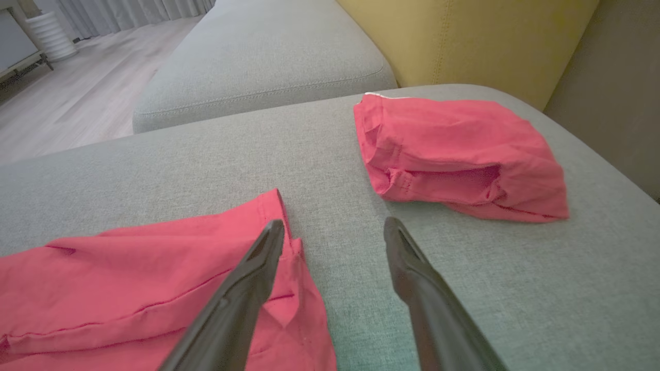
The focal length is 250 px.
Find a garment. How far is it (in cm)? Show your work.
Location: (455, 153)
Edges: (361, 151), (559, 165)
Span in the image = sqrt((559 - 361)^2 + (165 - 151)^2) = 198 px
Actual span: about 13.3 cm
Depth = focal length * actual span / span in the image = 250 * 13.3 / 198 = 16.8 cm
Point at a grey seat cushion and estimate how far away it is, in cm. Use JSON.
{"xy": [555, 282], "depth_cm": 15.5}
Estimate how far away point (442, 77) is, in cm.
46.6
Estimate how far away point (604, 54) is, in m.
0.417
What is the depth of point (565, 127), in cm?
51.6
